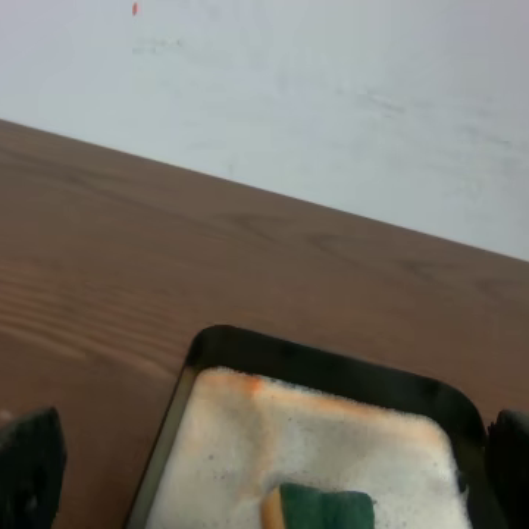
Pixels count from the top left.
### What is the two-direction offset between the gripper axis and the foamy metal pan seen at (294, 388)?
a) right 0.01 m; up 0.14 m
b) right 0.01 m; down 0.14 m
b) right 0.01 m; down 0.14 m

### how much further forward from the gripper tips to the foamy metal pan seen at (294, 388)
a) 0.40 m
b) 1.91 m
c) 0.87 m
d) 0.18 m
d) 0.18 m

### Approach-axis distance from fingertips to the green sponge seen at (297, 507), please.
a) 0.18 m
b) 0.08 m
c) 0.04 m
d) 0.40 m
b) 0.08 m

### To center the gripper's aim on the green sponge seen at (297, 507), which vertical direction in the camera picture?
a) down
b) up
a) down

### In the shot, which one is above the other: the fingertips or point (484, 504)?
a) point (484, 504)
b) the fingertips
b) the fingertips

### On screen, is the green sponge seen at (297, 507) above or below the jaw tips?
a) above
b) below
b) below

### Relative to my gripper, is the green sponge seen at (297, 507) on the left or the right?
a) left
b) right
b) right

